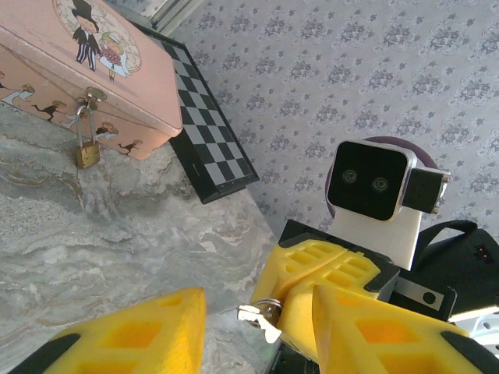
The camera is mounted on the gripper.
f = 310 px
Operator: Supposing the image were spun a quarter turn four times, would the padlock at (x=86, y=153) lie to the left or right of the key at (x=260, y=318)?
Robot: left
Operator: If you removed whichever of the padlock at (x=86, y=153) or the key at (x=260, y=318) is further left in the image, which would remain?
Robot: the key
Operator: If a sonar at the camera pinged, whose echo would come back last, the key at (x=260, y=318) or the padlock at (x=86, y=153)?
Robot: the padlock
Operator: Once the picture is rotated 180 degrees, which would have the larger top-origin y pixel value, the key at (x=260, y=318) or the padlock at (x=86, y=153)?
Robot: the padlock
